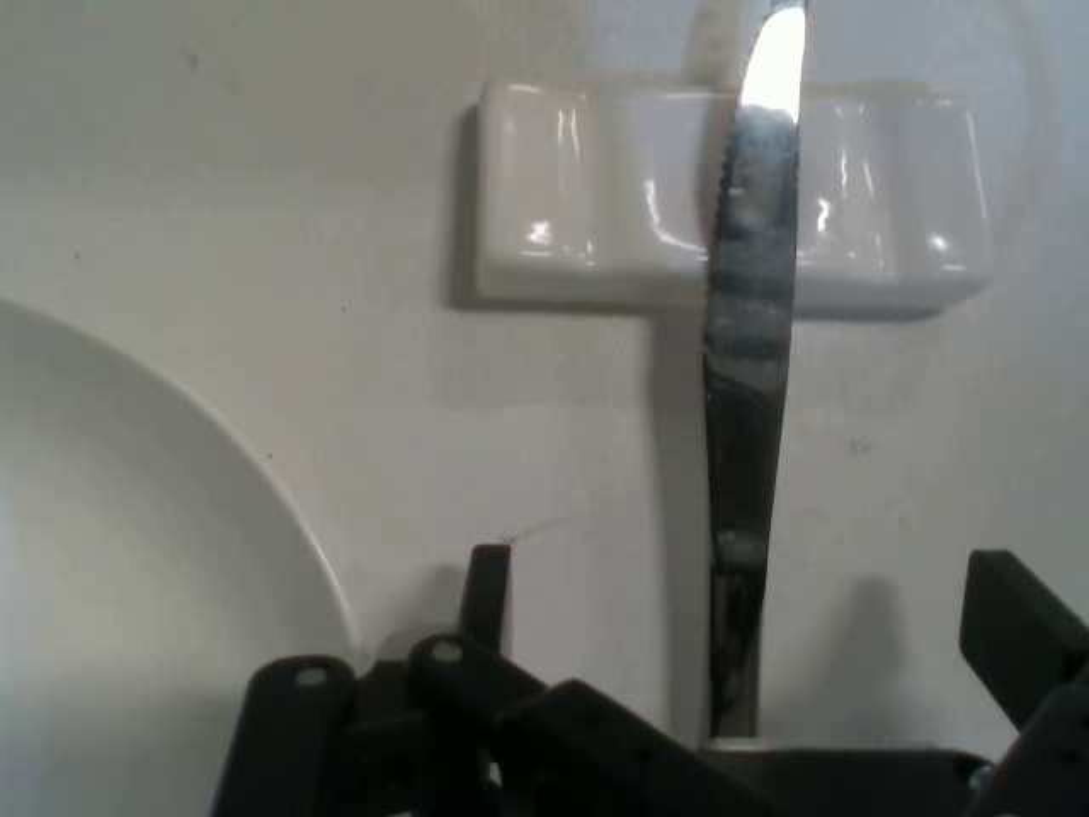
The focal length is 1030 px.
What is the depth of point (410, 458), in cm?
20.4
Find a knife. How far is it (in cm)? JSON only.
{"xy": [754, 242], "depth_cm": 19.9}
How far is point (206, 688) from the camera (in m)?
0.18
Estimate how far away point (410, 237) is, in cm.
21.2
